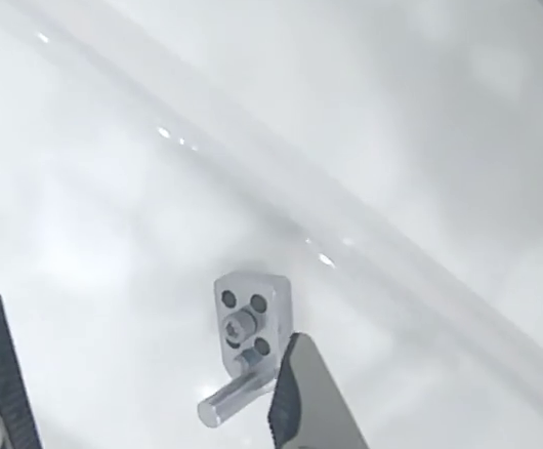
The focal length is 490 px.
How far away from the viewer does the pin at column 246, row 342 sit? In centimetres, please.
17.0 centimetres
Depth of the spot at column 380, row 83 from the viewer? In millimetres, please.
170 millimetres
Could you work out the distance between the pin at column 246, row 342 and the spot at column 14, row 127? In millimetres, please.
107 millimetres
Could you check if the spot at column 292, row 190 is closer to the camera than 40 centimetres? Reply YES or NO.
YES
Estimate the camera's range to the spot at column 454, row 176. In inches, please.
7.0 inches
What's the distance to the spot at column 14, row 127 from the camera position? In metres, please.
0.158 metres
